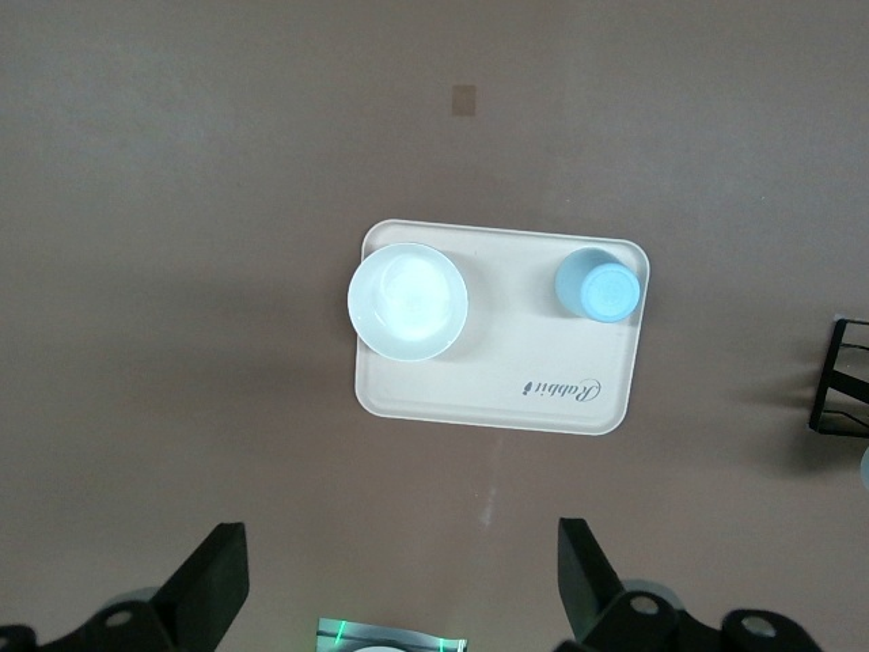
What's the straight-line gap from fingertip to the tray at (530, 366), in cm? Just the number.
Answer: 44.3
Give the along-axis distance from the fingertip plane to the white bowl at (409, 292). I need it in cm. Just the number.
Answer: 40.4
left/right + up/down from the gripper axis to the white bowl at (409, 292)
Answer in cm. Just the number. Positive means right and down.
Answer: -2.2, -6.9
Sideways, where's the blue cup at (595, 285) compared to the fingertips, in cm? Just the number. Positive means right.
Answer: 14.8
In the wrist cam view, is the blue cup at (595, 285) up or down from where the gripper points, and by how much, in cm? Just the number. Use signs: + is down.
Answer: -7.6
